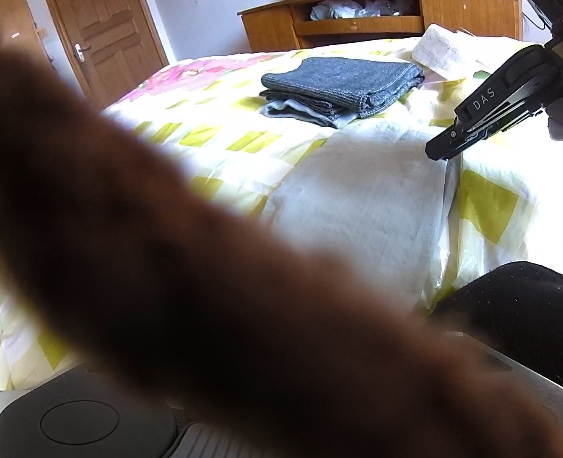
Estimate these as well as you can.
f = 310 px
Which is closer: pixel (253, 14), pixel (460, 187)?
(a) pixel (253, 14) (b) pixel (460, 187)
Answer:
b
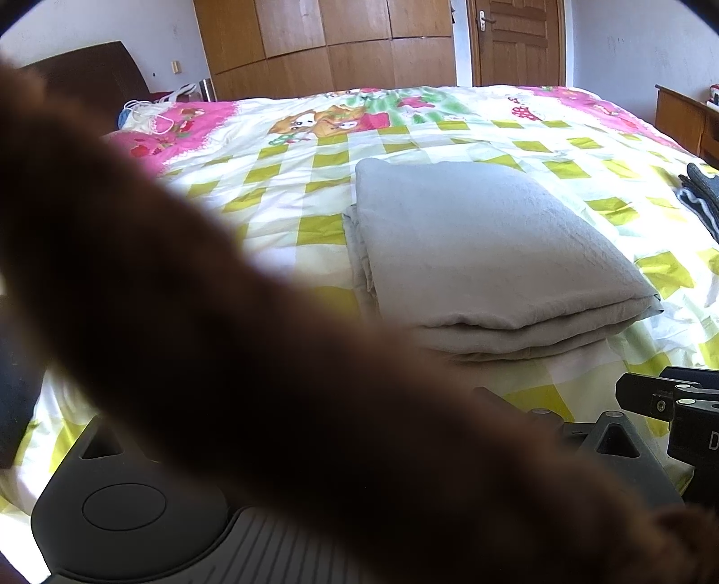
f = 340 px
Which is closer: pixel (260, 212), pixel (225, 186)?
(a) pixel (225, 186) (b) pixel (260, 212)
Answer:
b
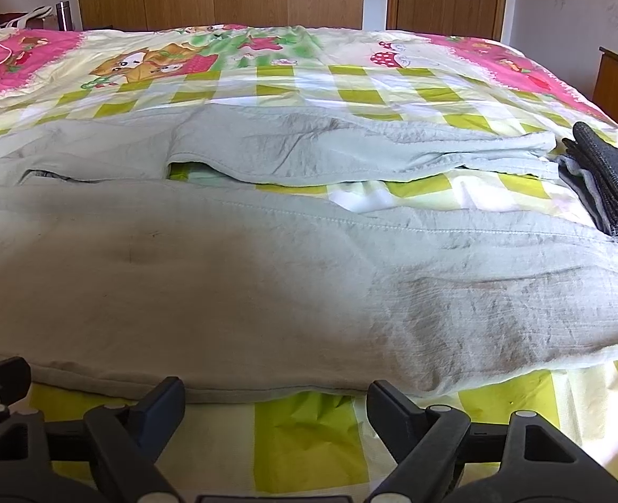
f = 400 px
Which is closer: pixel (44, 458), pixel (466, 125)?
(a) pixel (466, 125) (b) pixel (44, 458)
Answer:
b
